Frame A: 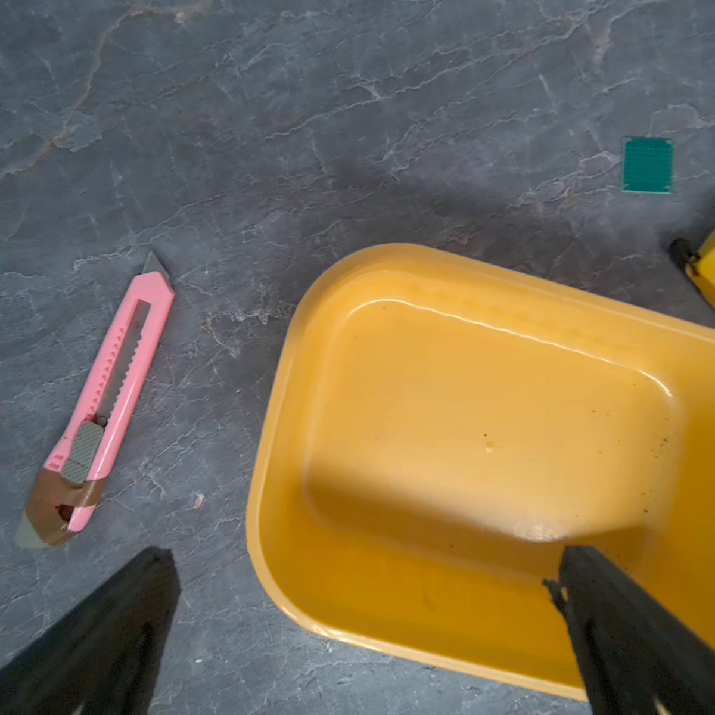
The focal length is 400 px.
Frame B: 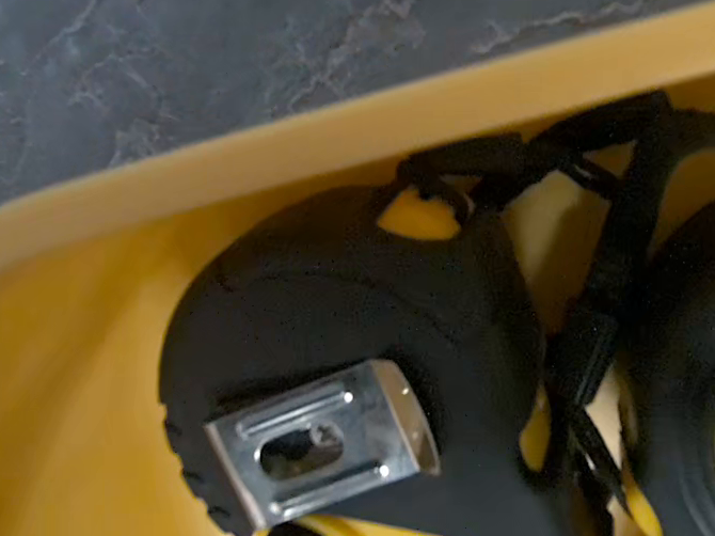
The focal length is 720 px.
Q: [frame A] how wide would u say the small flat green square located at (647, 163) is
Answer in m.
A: 0.031 m
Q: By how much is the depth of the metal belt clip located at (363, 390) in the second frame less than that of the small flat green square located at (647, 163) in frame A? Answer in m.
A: 0.134 m
